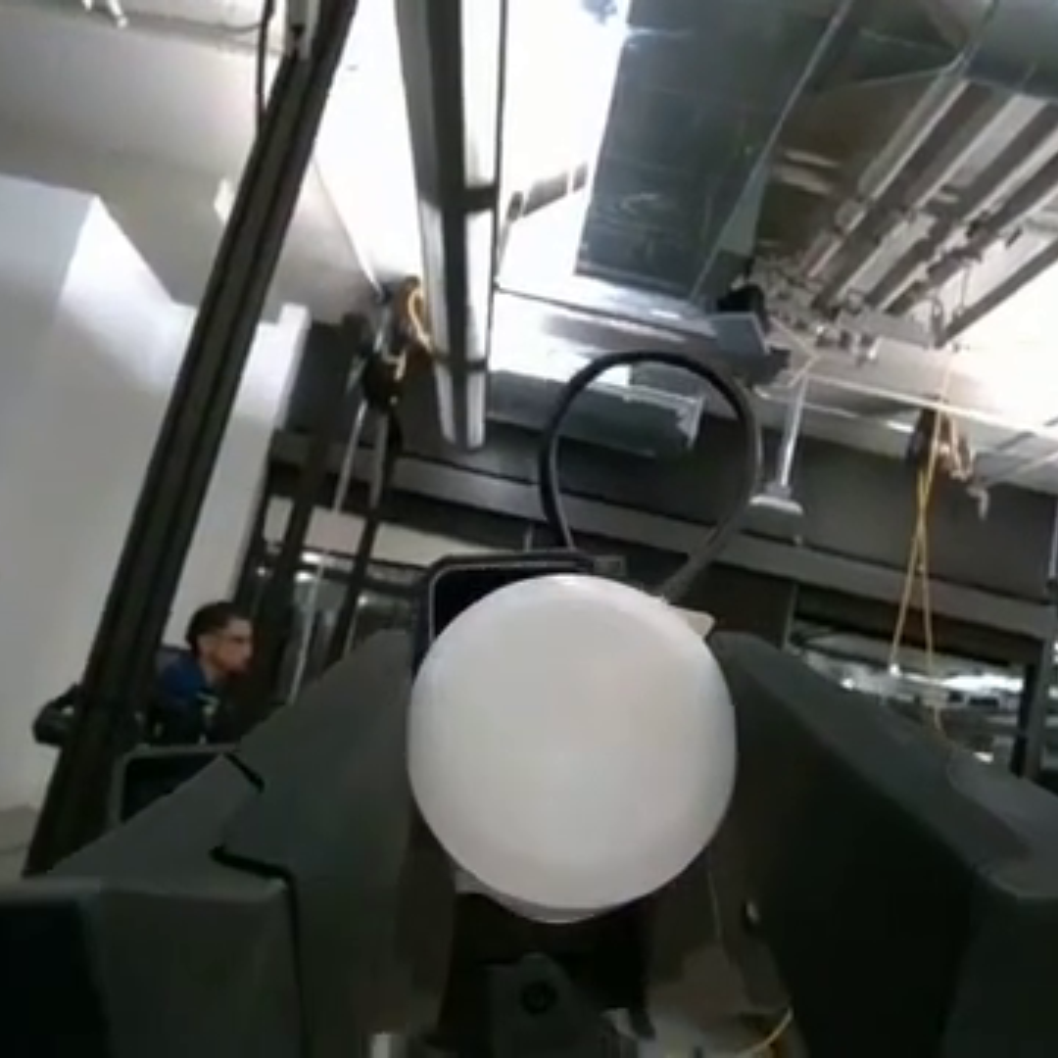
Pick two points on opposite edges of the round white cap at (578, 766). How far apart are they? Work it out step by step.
Real size ≈ 3.5 cm
Edges: (517, 583), (623, 901)
Apparent size = sqrt((623 - 517)^2 + (901 - 583)^2) = 335 px
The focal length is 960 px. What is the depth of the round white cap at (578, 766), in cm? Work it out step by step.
Distance from the camera = focal length * real size / apparent size = 960 * 3.5 / 335 = 10.0 cm
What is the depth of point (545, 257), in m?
3.486
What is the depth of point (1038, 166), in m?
2.674
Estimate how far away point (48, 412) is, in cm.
414.7
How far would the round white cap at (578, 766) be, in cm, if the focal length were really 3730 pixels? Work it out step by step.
Distance from the camera = focal length * real size / apparent size = 3730 * 3.5 / 335 = 39.0 cm
